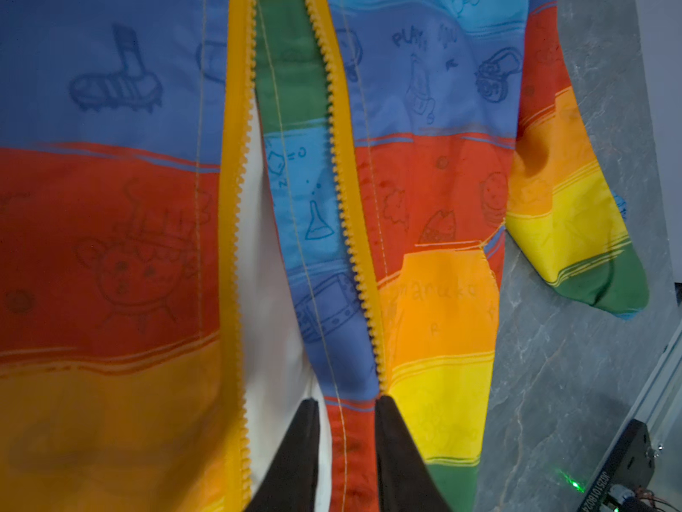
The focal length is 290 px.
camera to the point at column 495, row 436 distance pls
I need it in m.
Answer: roughly 0.207 meters
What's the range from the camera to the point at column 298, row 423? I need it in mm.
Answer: roughly 77 millimeters
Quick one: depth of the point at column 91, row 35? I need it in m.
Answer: roughly 0.076 meters
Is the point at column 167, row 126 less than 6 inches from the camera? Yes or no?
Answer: yes
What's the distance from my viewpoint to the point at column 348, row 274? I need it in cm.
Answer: roughly 11.1 centimeters
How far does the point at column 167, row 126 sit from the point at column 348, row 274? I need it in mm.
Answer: roughly 74 millimeters
